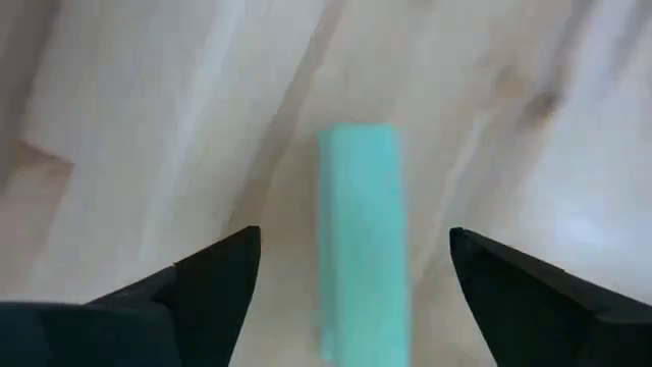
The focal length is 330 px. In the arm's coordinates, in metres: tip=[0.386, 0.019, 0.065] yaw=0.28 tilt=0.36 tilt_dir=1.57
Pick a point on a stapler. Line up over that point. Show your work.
Stapler: at (362, 240)
Spot straight below the gripper: (338, 224)
Error right in the picture ~ 0.012 m
Error up in the picture ~ -0.008 m
Picture right, in the arm's axes = (cos(yaw), sin(yaw)) = (cos(0.28), sin(0.28)) = (0.961, 0.276)
Picture up, in the arm's axes = (-sin(yaw), cos(yaw)) = (-0.276, 0.961)
Move = error right * picture right + error up * picture up = 0.012 * (0.961, 0.276) + (-0.008) * (-0.276, 0.961) = (0.014, -0.004) m
Target = tip + move = (0.386, 0.019) + (0.014, -0.004) = (0.400, 0.015) m
Length of the move = sqrt(0.014**2 + (-0.004)**2) = 0.015 m
Lined up before moving (within 0.02 m)? 0.015 < 0.02, so yes
